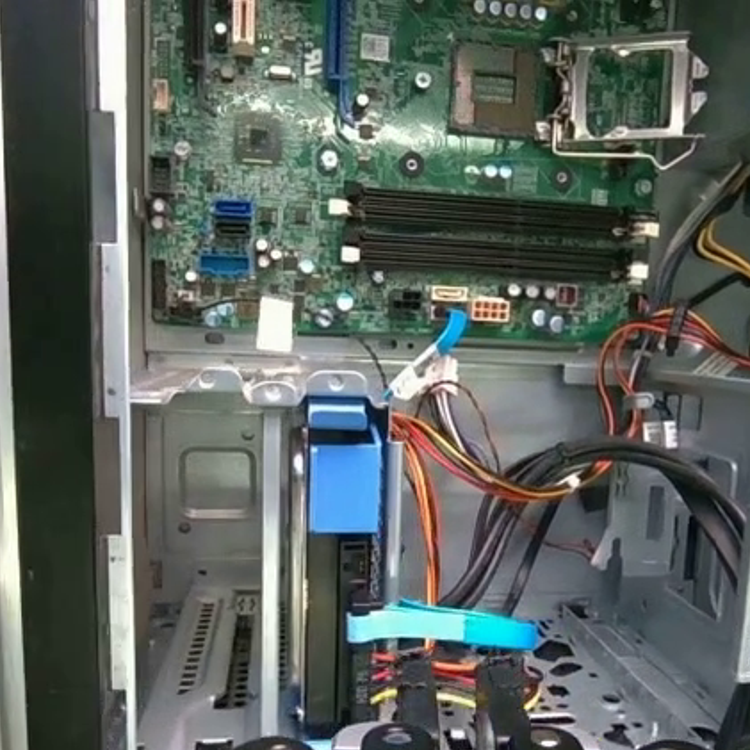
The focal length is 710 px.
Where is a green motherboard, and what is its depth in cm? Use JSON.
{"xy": [353, 166], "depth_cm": 33.6}
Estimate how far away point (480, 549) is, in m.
0.323
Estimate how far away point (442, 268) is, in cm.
34.4
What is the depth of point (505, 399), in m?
0.375
